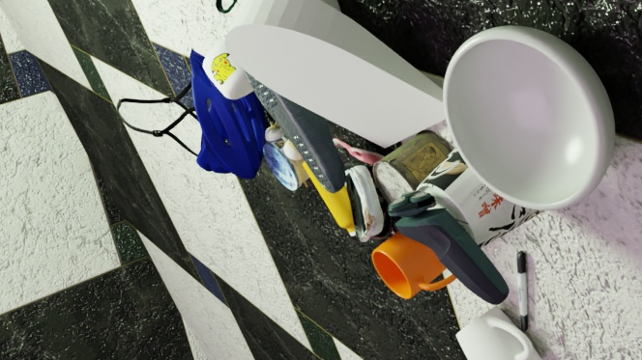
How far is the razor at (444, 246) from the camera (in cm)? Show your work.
Edge pixels: (394, 203), (508, 294)
Actual size across the line of sight ≈ 14.2 cm
Apparent size = √((508 − 394)² + (294 − 203)²) = 146 px
Focal length ≈ 890 px
Distance from the camera = focal length × actual size / apparent size = 890 × 14.2 / 146 = 86.6 cm
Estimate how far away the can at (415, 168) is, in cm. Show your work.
Edge pixels: (378, 190), (444, 139)
Actual size across the line of sight ≈ 10.3 cm
Apparent size = √((444 − 378)² + (190 − 139)²) = 83 px
Distance from the camera = focal length × actual size / apparent size = 890 × 10.3 / 83 = 110.4 cm
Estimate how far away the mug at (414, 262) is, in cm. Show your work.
Edge pixels: (391, 235), (439, 289)
Actual size across the line of sight ≈ 9.4 cm
Apparent size = √((439 − 391)² + (289 − 235)²) = 72 px
Distance from the camera = focal length × actual size / apparent size = 890 × 9.4 / 72 = 116.2 cm
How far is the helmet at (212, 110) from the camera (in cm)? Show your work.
Edge pixels: (189, 55), (263, 159)
Actual size across the line of sight ≈ 20.7 cm
Apparent size = √((263 − 189)² + (159 − 55)²) = 128 px
Distance from the camera = focal length × actual size / apparent size = 890 × 20.7 / 128 = 143.9 cm
